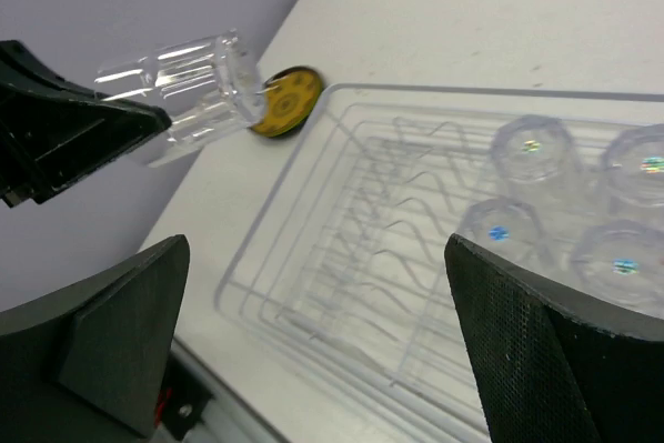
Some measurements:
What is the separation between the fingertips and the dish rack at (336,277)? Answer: 0.400m
